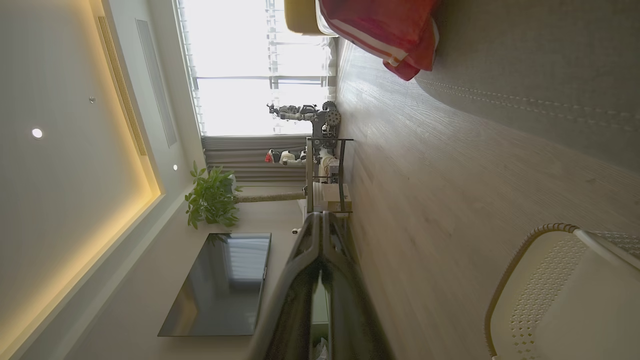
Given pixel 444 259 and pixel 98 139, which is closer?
pixel 444 259

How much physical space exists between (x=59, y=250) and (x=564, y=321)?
3442mm

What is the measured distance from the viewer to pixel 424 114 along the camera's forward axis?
103.4 centimetres

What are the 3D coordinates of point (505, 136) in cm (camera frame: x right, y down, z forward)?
(46.1, -10.7, 60.8)

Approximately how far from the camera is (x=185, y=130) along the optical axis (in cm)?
416.7

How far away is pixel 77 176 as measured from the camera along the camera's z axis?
2.494 metres

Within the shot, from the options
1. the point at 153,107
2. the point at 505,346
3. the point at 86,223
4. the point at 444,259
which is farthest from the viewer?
the point at 153,107

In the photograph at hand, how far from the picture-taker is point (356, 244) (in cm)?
250.4

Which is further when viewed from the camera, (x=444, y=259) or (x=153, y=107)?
(x=153, y=107)

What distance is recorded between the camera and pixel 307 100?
12.967ft

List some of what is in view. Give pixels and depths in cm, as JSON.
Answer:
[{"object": "metal rack", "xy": [325, 170], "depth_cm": 330.4}, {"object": "TV", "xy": [222, 284], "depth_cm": 250.6}, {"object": "potted plant", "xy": [213, 197], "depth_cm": 376.9}]

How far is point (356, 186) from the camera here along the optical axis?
2.433m

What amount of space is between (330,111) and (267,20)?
5.161 feet

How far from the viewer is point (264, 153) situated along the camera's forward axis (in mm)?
4176

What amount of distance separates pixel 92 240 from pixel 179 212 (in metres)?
1.259

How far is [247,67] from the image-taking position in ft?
12.341

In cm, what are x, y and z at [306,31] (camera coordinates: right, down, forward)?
(-13.4, -156.3, 261.6)

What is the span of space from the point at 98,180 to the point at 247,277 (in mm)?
2037
